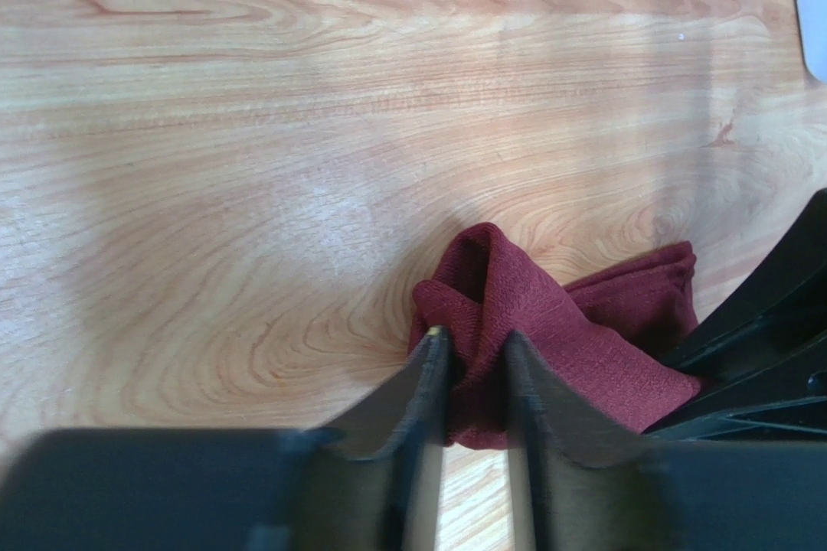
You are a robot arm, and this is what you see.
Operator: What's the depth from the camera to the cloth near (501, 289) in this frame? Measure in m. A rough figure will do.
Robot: 0.15 m
